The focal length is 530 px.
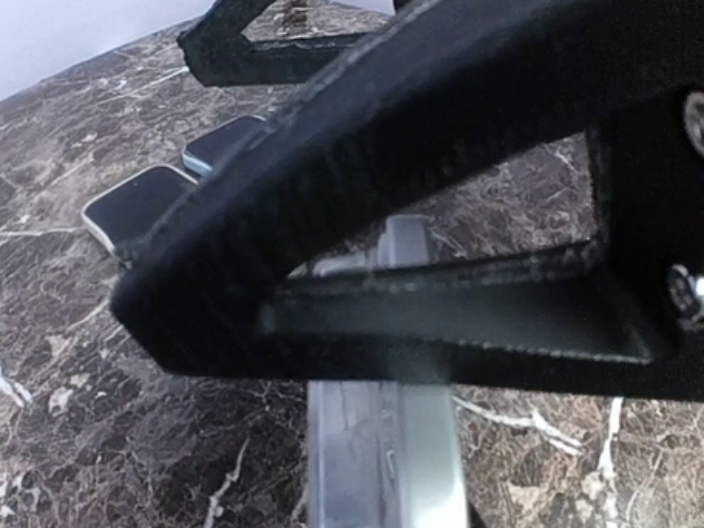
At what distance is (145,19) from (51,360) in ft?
1.73

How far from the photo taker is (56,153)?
1.269ft

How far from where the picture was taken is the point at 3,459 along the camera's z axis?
0.20 meters

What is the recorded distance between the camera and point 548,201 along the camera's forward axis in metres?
0.37

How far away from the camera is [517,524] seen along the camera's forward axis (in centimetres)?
20.1

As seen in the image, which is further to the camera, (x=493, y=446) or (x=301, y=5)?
(x=301, y=5)

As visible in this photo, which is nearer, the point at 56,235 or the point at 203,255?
the point at 203,255

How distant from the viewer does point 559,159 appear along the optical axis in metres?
0.41

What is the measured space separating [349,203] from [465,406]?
220 mm

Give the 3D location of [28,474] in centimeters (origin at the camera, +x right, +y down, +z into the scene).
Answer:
(-14.9, 9.7, 20.0)

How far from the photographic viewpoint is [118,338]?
26.2 centimetres

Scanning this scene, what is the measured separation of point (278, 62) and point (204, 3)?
0.66 meters

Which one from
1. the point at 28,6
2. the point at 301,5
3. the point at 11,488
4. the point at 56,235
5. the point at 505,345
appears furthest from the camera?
the point at 301,5

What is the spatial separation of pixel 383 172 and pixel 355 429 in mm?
43

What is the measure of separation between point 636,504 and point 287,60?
233 mm

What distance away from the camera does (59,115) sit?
43.3 cm

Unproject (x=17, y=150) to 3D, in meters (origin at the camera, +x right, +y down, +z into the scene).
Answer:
(-0.290, -0.094, 0.388)

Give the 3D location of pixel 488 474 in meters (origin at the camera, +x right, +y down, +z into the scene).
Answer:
(0.060, 0.094, 0.218)

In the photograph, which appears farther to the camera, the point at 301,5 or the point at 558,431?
the point at 301,5

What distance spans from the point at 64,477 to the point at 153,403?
0.188 feet

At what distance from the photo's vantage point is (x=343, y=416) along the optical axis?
0.245 feet

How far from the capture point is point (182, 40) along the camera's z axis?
126 mm

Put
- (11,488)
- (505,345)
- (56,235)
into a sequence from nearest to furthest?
(505,345) → (11,488) → (56,235)
